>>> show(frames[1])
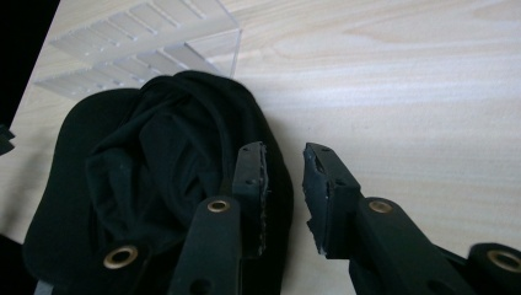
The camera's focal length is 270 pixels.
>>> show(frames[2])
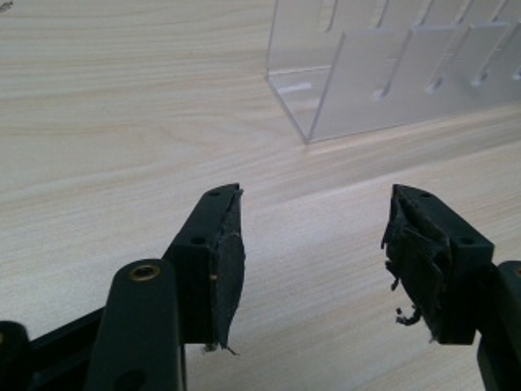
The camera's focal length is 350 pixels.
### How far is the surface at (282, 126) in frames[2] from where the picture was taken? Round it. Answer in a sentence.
The surface at (282, 126) in frames[2] appears at a camera distance of 8 in.

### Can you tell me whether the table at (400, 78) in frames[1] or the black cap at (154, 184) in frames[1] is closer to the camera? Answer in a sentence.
From the camera's viewpoint, the closer of the table at (400, 78) in frames[1] and the black cap at (154, 184) in frames[1] is the table.

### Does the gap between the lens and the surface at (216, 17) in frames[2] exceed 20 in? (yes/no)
no

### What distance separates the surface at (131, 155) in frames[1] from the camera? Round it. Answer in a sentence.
The surface at (131, 155) in frames[1] sits 10 in from the camera.

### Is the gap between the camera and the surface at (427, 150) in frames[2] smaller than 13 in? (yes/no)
yes

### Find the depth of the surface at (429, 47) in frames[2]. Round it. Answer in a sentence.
The surface at (429, 47) in frames[2] is at a depth of 7 in.

